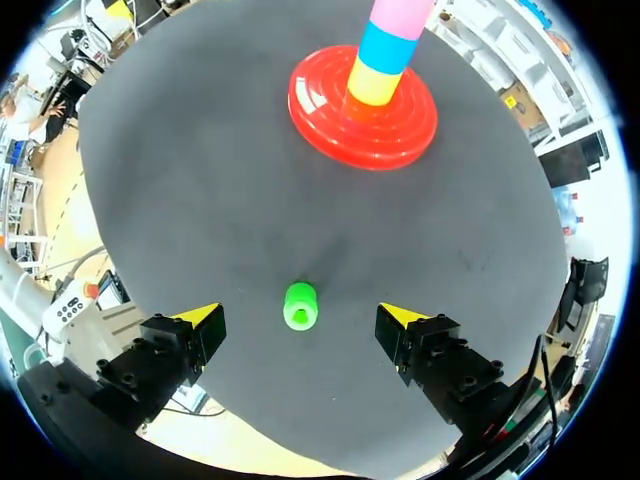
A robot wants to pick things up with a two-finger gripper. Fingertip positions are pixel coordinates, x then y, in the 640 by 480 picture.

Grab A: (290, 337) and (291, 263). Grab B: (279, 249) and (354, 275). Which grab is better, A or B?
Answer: A

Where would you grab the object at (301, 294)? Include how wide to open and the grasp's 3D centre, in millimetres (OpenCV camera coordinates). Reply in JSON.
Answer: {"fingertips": [[274, 297], [329, 306]], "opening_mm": 45, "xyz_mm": [-5, 56, 166]}

